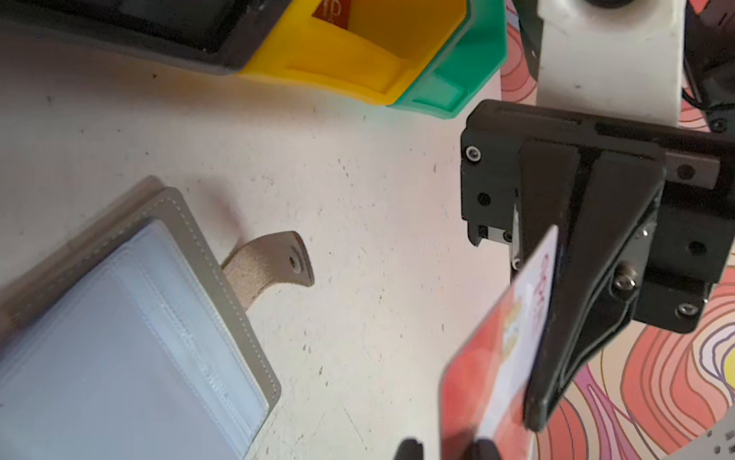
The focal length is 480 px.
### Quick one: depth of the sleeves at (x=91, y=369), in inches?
5.9 in

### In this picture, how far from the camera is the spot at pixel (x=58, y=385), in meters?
0.142 m

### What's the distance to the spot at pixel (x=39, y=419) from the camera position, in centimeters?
13.8 cm

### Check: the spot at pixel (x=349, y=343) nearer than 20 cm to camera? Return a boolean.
False

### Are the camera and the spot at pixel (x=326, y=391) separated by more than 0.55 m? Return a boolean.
False

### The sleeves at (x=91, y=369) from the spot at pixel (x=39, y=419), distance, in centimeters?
1.5 cm

